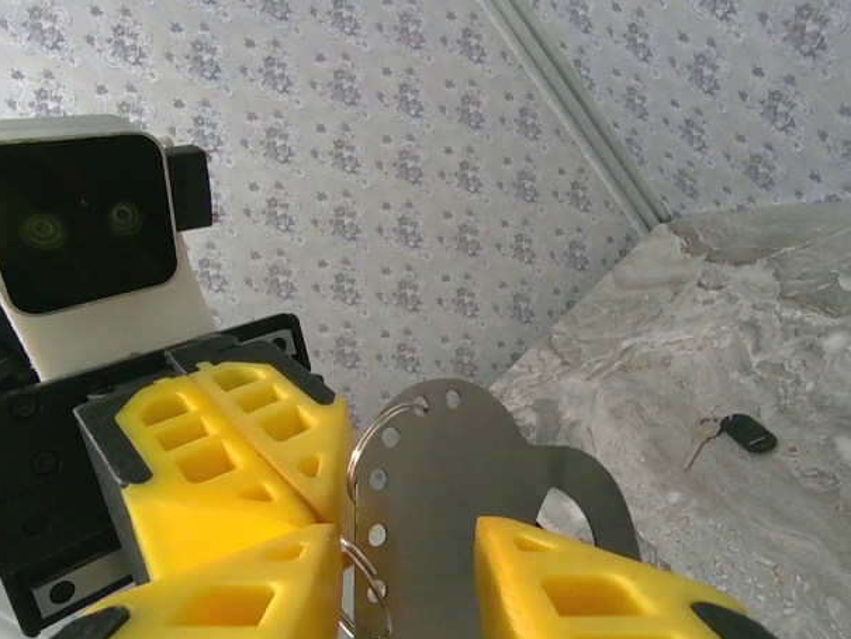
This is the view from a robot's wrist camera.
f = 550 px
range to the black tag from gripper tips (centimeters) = 40.5
